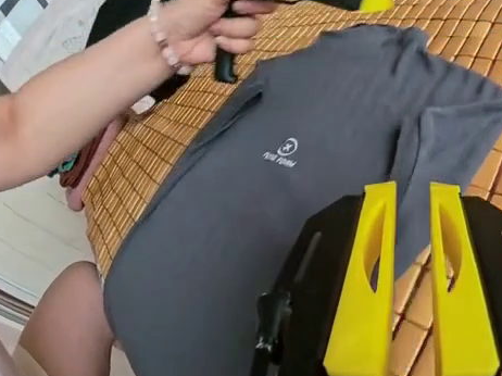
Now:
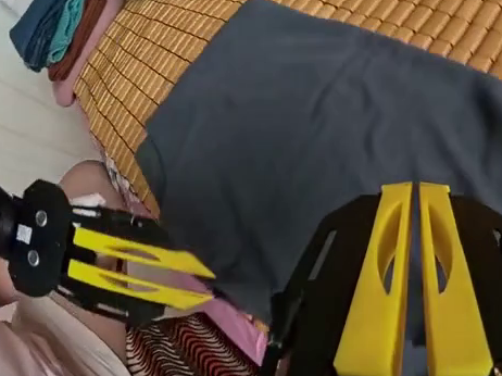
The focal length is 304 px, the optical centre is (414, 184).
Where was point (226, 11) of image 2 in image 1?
[186, 137]
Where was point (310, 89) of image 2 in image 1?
[225, 208]
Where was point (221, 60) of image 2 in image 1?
[173, 182]
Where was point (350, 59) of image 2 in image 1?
[256, 177]
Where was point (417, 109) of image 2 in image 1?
[299, 220]
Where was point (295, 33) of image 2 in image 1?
[223, 156]
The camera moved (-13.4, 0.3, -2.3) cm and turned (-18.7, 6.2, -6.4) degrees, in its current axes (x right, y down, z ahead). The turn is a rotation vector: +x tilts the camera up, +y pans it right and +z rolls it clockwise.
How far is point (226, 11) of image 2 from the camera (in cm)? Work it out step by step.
Match in image 1: (186, 137)
Lens distortion: too large to triangulate
Depth by eye ≈ 35.4 cm
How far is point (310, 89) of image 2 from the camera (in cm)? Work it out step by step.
Match in image 1: (225, 208)
Lens distortion: too large to triangulate
Depth by eye ≈ 29.1 cm
